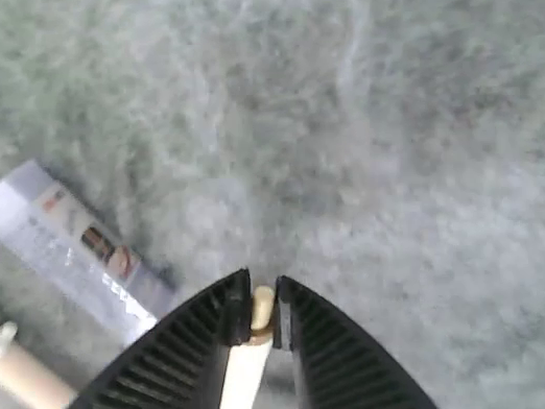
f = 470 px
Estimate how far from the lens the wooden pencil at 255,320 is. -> Roughly 0.13 m.
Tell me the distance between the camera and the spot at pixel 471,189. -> It's 0.13 m away.
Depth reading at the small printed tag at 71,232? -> Somewhere near 0.13 m.
